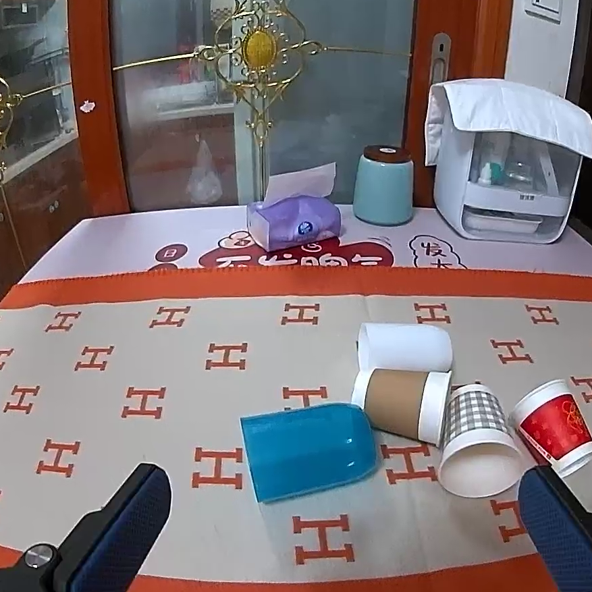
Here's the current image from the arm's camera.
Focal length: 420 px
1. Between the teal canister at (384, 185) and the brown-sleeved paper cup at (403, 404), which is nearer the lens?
brown-sleeved paper cup
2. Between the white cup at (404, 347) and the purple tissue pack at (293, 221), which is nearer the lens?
white cup
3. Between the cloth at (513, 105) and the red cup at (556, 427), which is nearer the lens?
red cup
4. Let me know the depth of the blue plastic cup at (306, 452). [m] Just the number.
0.314
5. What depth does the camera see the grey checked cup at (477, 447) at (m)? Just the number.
0.308
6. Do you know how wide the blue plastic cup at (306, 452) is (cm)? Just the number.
7.0
